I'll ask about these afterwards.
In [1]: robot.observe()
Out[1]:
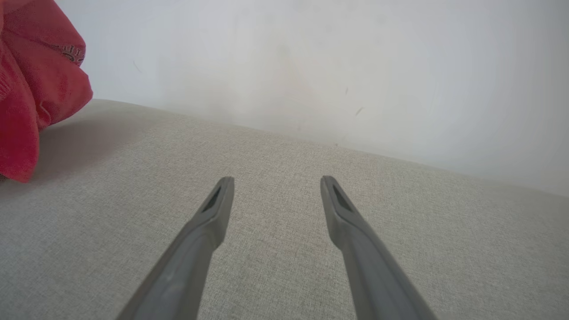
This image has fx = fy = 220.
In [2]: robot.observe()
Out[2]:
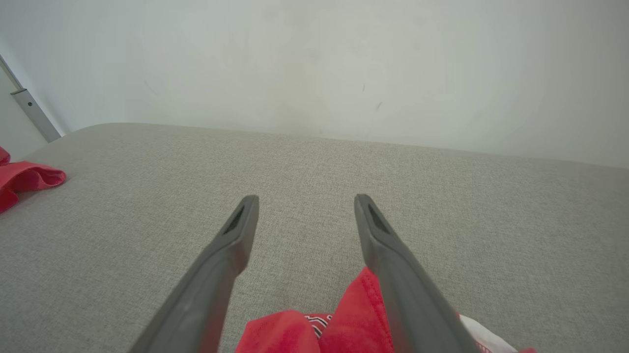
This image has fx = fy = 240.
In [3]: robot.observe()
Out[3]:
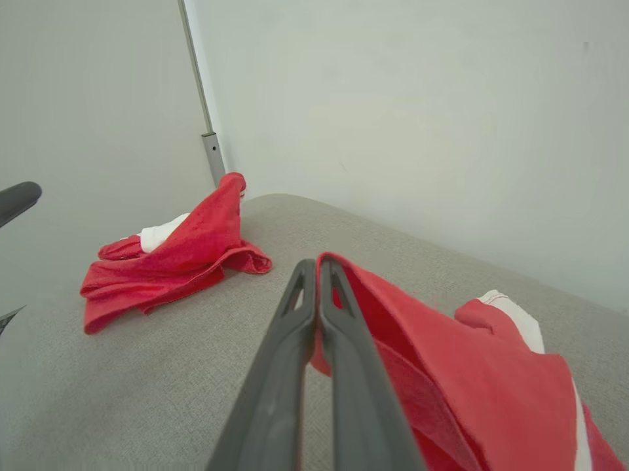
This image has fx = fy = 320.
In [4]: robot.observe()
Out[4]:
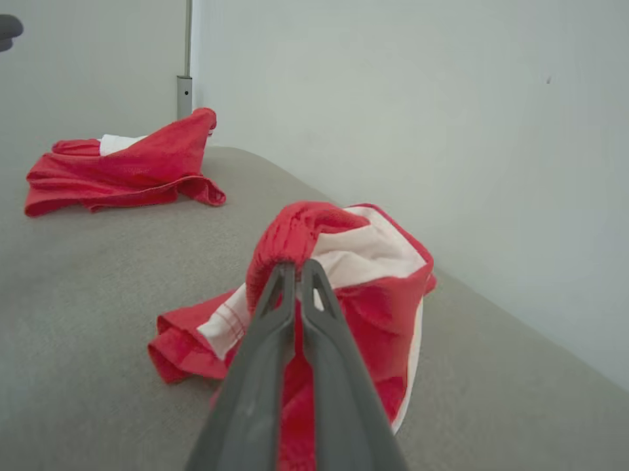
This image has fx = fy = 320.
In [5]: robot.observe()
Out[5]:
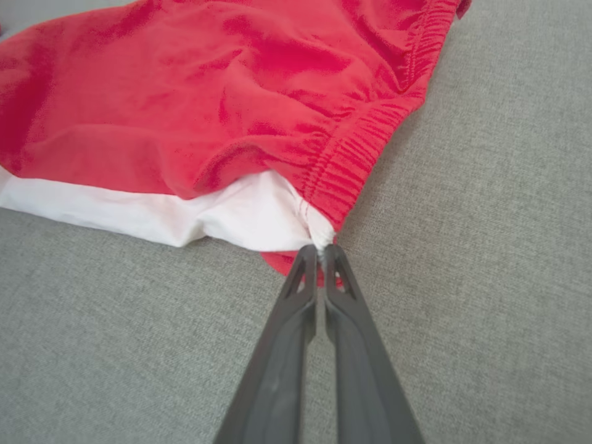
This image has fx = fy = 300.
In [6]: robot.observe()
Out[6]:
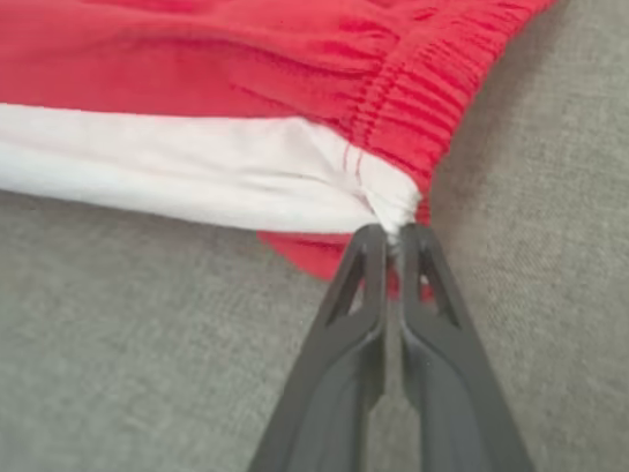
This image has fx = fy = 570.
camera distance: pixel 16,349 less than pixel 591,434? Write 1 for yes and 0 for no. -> 0
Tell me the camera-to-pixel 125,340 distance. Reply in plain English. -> Looks like 13.0 centimeters.
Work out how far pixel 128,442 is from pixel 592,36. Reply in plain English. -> They're about 15.1 centimeters apart.
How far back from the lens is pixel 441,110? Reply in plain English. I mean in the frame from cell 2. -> Roughly 44.3 centimeters from the viewpoint.
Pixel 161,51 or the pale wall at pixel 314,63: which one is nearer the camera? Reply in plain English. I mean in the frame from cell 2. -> The nearer one is the pale wall at pixel 314,63.
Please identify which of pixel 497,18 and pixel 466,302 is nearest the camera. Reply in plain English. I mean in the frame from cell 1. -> Looks like pixel 466,302.
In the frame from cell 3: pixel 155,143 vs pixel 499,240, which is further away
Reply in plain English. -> The farther one is pixel 155,143.
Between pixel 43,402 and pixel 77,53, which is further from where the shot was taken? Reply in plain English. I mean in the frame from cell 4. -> Probably pixel 77,53.
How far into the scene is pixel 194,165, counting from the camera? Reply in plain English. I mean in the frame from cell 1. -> It's about 26.0 centimeters away.
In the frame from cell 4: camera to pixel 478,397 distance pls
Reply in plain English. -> 25.1 centimeters, roughly.
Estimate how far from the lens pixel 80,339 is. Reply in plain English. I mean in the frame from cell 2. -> It's roughly 15.5 centimeters from the lens.
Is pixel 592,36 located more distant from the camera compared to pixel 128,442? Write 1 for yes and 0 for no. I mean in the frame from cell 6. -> 1
